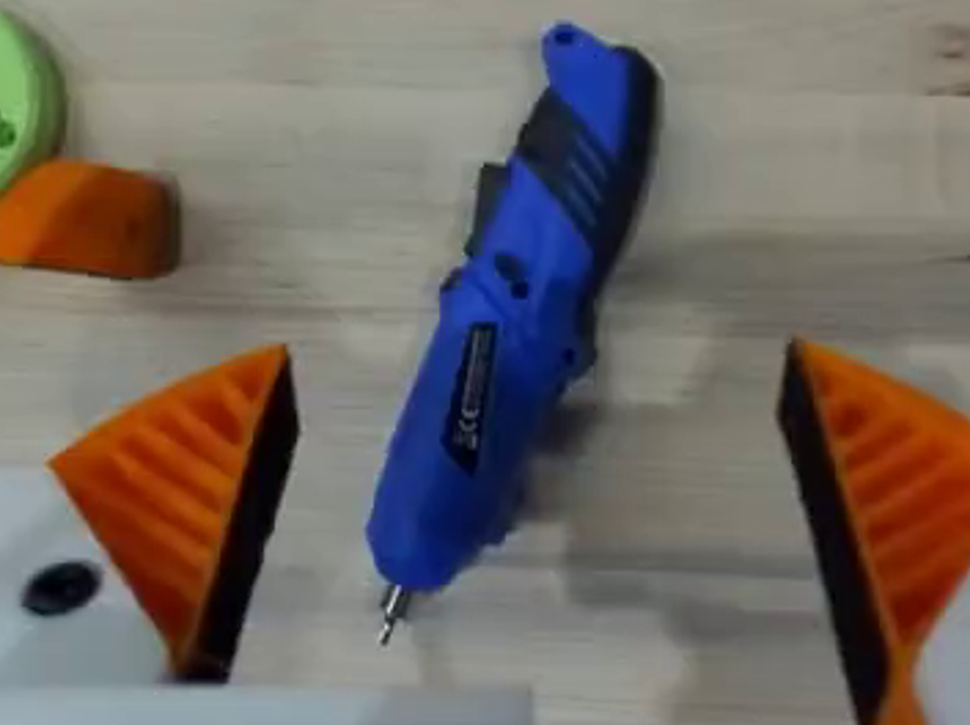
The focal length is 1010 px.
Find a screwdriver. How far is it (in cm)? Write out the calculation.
Position in the image: (512, 333)
Edges: (428, 592), (610, 45)
Size in the image = √((610 − 428)² + (592 − 45)²) = 576 px
Real size ≈ 19.7 cm
Distance = focal length × real size / size in the image = 1010 × 19.7 / 576 = 34.5 cm
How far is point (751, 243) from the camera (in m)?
0.371
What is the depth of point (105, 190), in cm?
34.0
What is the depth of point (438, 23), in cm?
38.1
